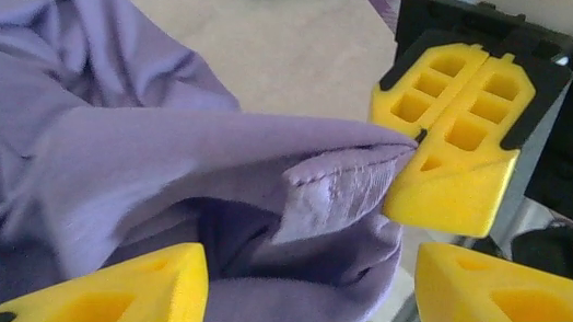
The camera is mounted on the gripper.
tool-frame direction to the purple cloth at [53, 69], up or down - Down.
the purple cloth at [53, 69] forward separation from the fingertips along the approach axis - 242 millimeters.
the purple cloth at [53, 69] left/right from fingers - 198 millimeters to the left.
